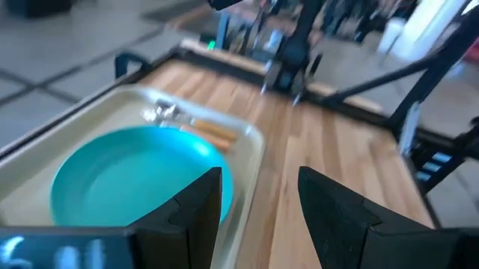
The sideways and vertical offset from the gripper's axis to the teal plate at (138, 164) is 18.6 cm left and 12.9 cm down.
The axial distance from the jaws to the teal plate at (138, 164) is 27.5 cm.
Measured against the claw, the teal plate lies left.
